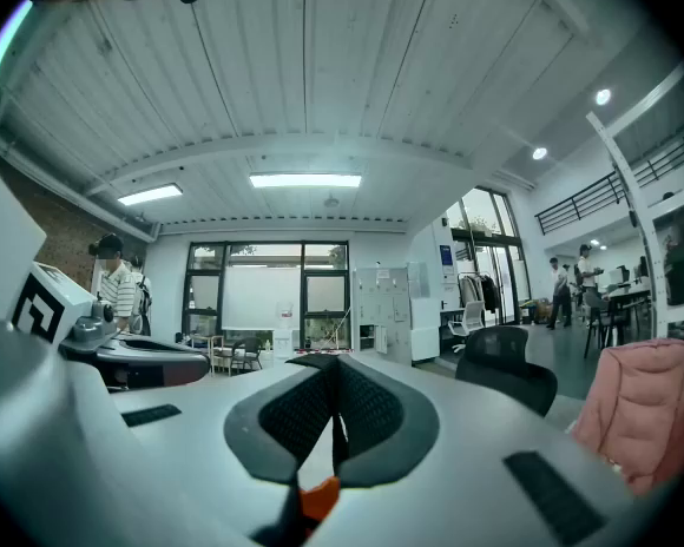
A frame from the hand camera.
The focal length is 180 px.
Out of the point at [225, 182] and the point at [349, 119], the one further from the camera is the point at [225, 182].
The camera depth at the point at [445, 290] is three hundred fifty-six centimetres.
Behind the point at [252, 364], at a greater camera distance, sits the point at [321, 236], by eighty-six centimetres.
